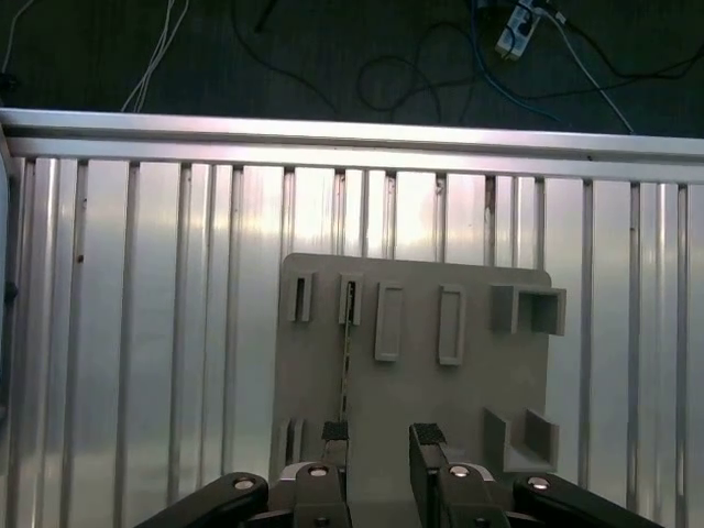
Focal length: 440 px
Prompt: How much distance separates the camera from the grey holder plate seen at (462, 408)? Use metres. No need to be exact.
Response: Approximately 0.33 metres

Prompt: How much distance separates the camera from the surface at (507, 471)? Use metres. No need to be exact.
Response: Approximately 0.29 metres

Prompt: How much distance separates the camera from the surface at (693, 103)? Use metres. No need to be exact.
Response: Approximately 1.22 metres

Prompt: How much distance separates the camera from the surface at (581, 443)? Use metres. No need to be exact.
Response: Approximately 0.34 metres

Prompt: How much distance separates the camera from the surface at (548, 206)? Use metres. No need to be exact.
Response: Approximately 0.35 metres

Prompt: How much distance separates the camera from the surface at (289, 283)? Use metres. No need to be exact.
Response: Approximately 0.31 metres

